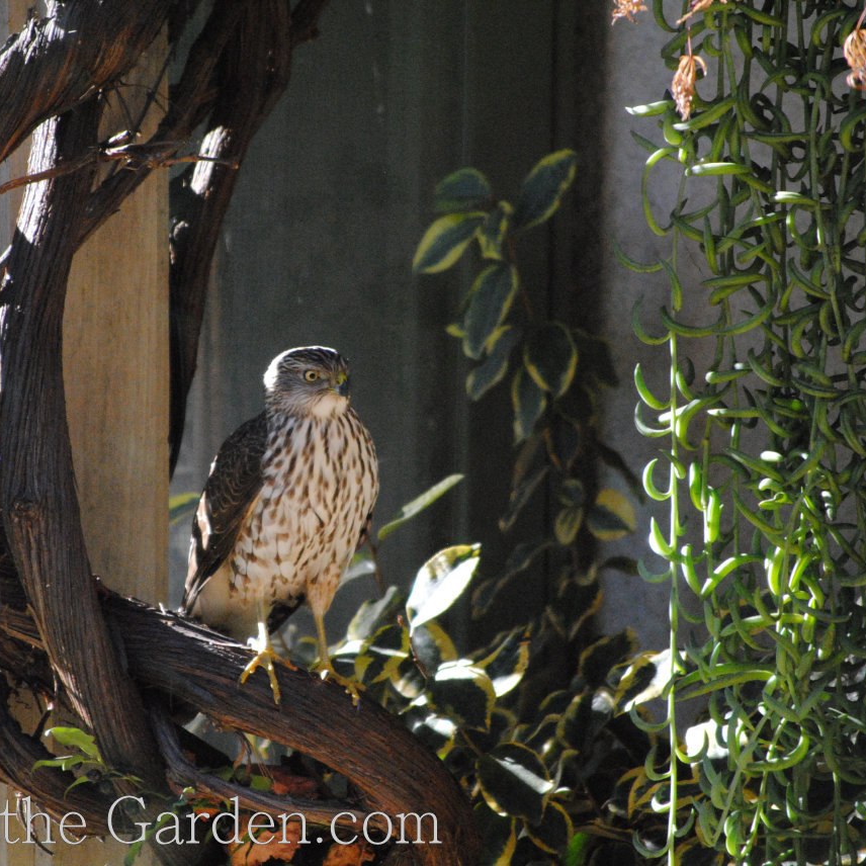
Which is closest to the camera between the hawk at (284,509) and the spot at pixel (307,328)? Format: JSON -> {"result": "hawk at (284,509)"}
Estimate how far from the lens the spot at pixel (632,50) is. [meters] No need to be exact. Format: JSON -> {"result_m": 1.75}
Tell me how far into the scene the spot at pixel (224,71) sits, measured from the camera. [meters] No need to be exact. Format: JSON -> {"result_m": 1.39}
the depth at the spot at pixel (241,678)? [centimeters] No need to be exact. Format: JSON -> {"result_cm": 120}
